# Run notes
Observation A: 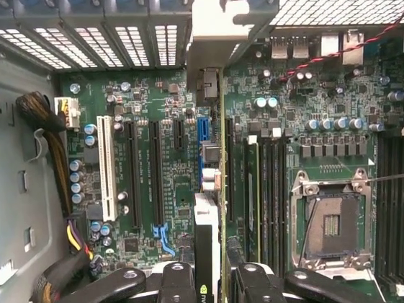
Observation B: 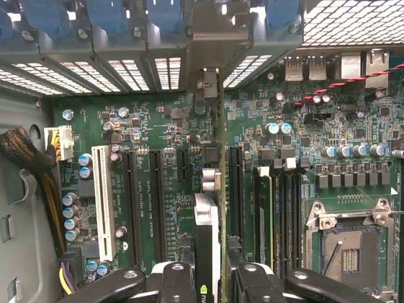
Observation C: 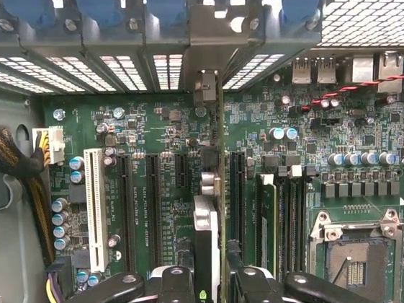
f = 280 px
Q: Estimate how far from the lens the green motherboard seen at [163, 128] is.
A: approximately 20.6 centimetres
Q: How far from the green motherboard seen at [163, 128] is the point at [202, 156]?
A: approximately 5.6 centimetres
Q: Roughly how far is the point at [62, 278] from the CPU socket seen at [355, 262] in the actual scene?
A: approximately 21.9 centimetres
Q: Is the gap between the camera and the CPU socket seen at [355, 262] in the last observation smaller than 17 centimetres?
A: no
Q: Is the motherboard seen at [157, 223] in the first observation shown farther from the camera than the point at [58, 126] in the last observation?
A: yes
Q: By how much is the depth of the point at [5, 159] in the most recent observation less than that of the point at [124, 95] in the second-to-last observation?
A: 8.4 centimetres
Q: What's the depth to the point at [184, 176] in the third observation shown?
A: approximately 20.3 centimetres
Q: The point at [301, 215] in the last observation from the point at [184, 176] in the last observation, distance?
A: approximately 9.4 centimetres
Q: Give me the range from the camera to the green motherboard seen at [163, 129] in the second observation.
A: approximately 22.0 centimetres
